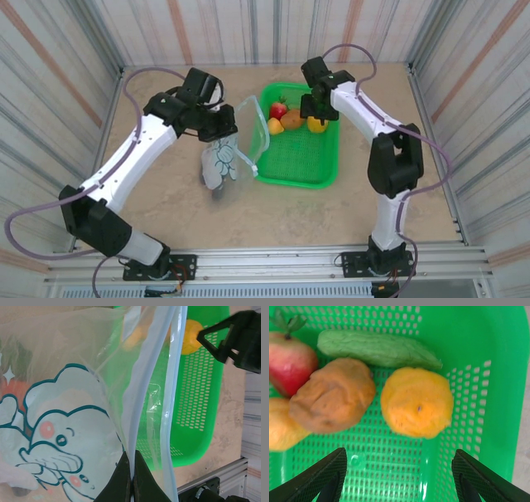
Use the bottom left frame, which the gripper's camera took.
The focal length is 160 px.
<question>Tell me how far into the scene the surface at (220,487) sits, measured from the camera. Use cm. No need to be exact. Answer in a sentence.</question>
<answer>Measured from the camera, the surface at (220,487) is 57 cm away.</answer>
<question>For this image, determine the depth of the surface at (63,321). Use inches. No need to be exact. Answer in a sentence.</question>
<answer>The surface at (63,321) sits 11 in from the camera.</answer>
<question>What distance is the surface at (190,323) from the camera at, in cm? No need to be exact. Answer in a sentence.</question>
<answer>In this image, the depth of the surface at (190,323) is roughly 33 cm.</answer>
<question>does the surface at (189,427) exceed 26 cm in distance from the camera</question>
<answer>Yes</answer>
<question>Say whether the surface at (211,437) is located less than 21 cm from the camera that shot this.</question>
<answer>No</answer>
